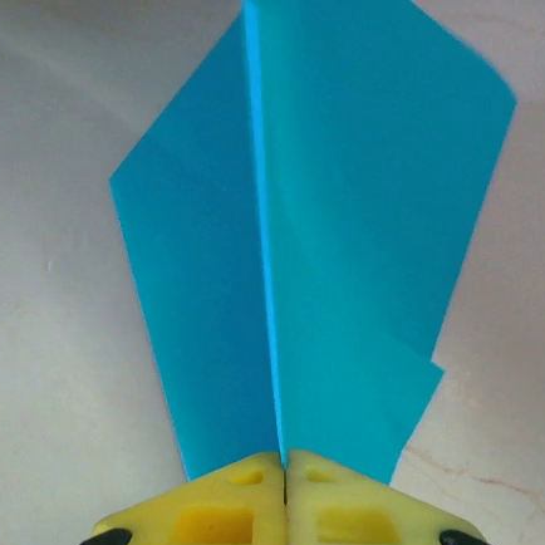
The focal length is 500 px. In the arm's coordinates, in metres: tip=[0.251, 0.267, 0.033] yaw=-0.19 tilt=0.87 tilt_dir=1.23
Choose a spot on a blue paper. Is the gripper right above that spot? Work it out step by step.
Blue paper: pixel (357, 188)
Going straight down, the gripper lands at: (268, 482)
Offset right in the picture ≈ 0.024 m
Offset up in the picture ≈ 0.081 m
Picture right, in the arm's axes = (cos(yaw), sin(yaw)) = (cos(-0.19), sin(-0.19)) = (0.982, -0.189)
Picture up, in the arm's axes = (-sin(yaw), cos(yaw)) = (0.189, 0.982)
Move = offset right * picture right + offset up * picture up = 0.024 * (0.982, -0.189) + 0.081 * (0.189, 0.982) = (0.039, 0.075) m
Goal = tip + move = (0.251, 0.267) + (0.039, 0.075) = (0.290, 0.342) m
Length of the move = sqrt(0.039^2 + 0.075^2) = 0.085 m
Lined up (within 0.02 m)? 0.085 >= 0.02, so no
